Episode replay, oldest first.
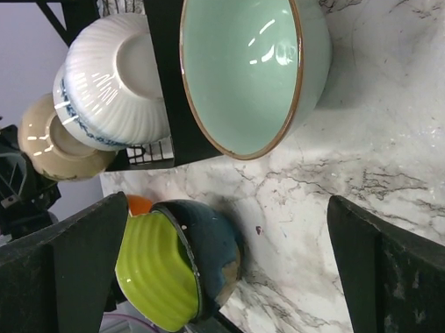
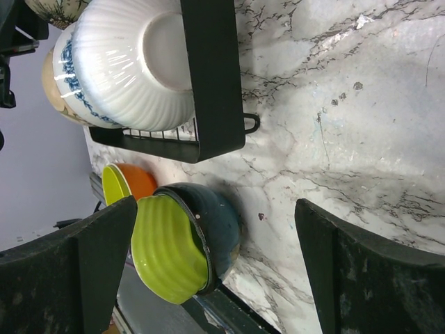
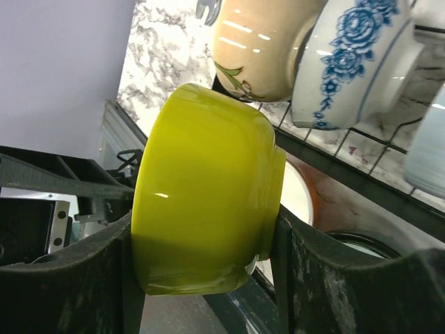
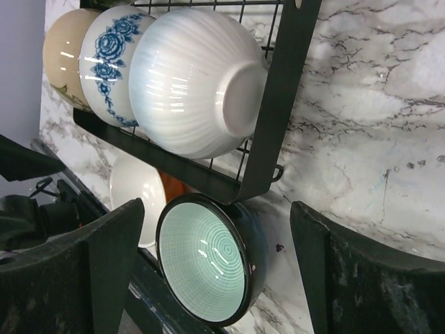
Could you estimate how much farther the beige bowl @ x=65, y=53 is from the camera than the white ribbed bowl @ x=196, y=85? It's 10.2 cm deeper.
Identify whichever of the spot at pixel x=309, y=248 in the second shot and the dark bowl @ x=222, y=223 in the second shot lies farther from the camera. Farther: the dark bowl @ x=222, y=223 in the second shot
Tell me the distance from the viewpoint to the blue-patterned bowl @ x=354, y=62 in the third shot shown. The depth is 16.3 cm.
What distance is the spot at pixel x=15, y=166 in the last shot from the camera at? The camera is 30.4 cm from the spot at pixel x=15, y=166 in the last shot.
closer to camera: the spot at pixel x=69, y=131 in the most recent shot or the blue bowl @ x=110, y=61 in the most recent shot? The blue bowl @ x=110, y=61 in the most recent shot sits closer.
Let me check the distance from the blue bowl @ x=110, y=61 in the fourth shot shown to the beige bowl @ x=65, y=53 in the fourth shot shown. roughly 8.0 cm
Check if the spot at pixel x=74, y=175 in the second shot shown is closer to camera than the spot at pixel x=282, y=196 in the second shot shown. no
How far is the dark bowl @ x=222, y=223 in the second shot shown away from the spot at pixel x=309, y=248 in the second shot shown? The distance is about 15.2 cm.
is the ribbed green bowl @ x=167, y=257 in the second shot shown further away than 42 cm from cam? no
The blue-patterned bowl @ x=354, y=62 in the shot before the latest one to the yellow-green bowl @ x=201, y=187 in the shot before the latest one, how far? Straight line: 12.9 cm.
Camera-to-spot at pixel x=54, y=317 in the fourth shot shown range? Maybe 7.4 cm.
